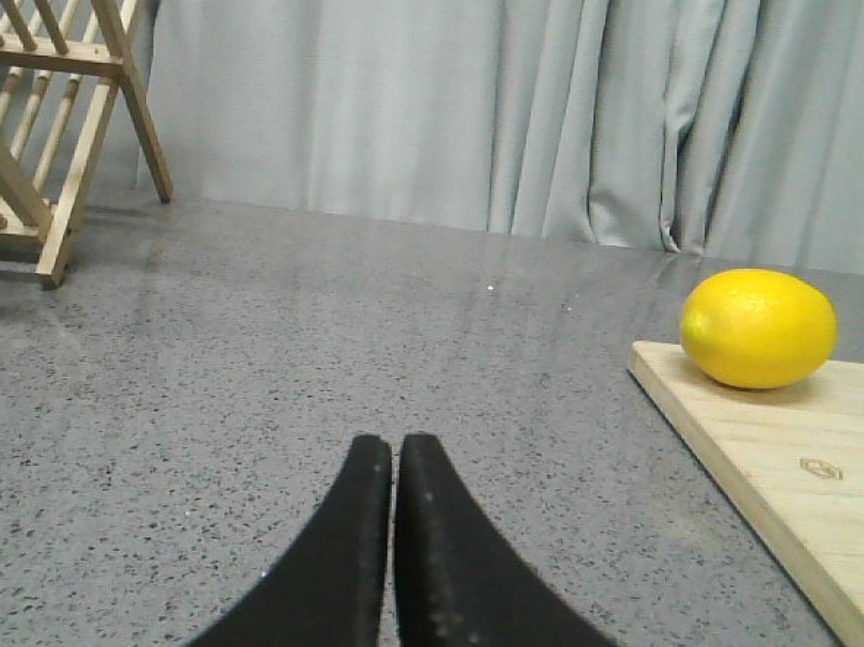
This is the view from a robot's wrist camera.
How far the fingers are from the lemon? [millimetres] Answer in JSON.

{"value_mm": 310}

